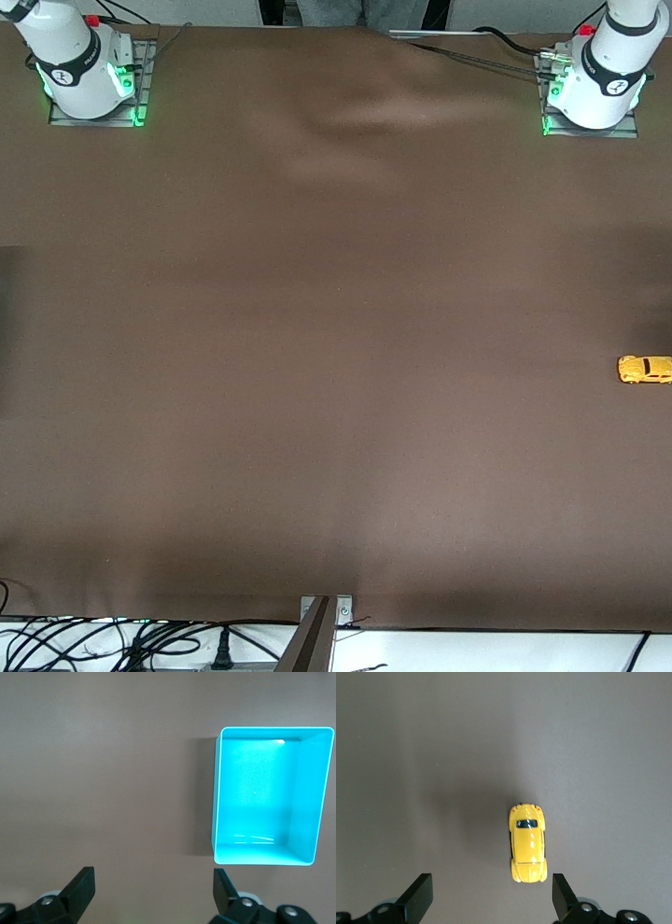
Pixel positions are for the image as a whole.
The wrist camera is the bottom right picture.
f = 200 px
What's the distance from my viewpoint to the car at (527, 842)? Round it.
25cm
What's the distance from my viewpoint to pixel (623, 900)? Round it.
28cm
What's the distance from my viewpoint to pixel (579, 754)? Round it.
26cm
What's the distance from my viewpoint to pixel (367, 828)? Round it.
30cm
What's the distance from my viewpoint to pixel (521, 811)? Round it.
26cm
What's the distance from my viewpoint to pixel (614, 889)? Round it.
28cm
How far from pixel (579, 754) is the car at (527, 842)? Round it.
13cm
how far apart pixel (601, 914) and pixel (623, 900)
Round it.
23cm
